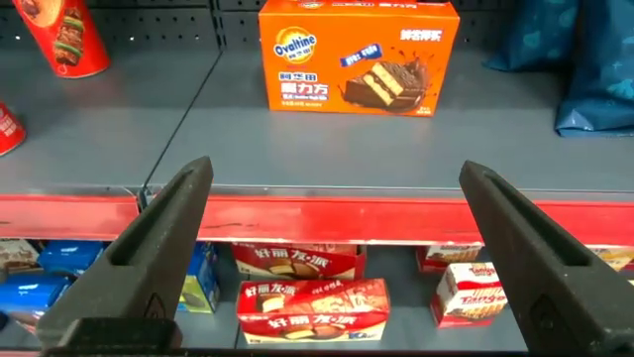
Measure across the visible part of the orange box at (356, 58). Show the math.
True size ≈ 18.6 cm
Endpoints: (264, 58), (449, 58)
Size in pixels = 449 - 264 = 185 px
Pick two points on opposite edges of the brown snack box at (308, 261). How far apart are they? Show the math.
True size ≈ 24.2 cm
Endpoints: (235, 260), (364, 262)
Size in pixels = √((364 - 235)² + (262 - 260)²) = 129 px
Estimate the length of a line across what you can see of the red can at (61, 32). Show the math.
True size ≈ 6.7 cm
Endpoints: (39, 44), (91, 18)
Size in pixels = √((91 - 39)² + (44 - 18)²) = 58 px
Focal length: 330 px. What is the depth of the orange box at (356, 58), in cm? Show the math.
Depth = focal length × true size / size in pixels = 330 × 18.6 / 185 = 33.2 cm
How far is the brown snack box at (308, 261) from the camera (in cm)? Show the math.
Depth = focal length × true size / size in pixels = 330 × 24.2 / 129 = 61.9 cm
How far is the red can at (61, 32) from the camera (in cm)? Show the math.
Depth = focal length × true size / size in pixels = 330 × 6.7 / 58 = 38.1 cm
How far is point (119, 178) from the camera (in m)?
0.279
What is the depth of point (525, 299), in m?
0.086
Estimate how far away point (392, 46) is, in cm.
31.9
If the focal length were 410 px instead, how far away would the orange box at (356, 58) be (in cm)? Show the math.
Depth = focal length × true size / size in pixels = 410 × 18.6 / 185 = 41.2 cm
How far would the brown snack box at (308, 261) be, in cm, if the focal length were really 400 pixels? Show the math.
Depth = focal length × true size / size in pixels = 400 × 24.2 / 129 = 75.0 cm
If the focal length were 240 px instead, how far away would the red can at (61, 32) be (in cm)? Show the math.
Depth = focal length × true size / size in pixels = 240 × 6.7 / 58 = 27.7 cm
